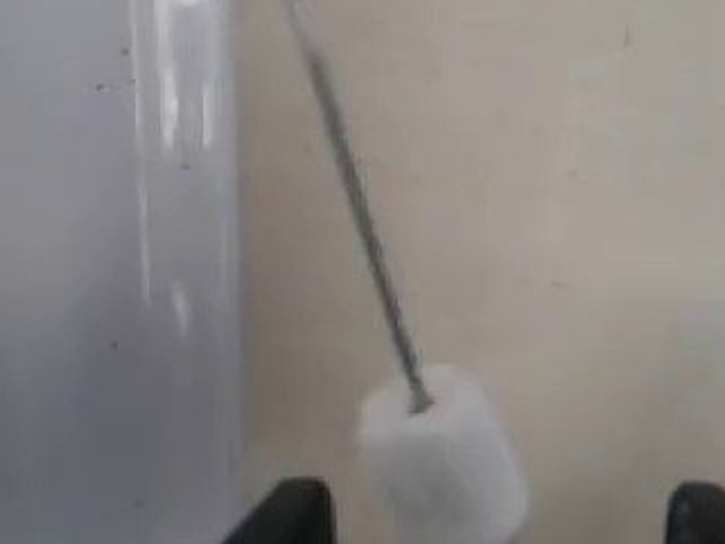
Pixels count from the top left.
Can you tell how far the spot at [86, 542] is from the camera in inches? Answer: 9.0 in.
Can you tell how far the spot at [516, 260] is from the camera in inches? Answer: 14.3 in.
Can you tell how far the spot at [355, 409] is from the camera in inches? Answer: 11.9 in.
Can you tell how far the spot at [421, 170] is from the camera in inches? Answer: 12.3 in.
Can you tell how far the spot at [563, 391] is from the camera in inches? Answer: 16.0 in.
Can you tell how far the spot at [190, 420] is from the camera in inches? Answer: 9.7 in.
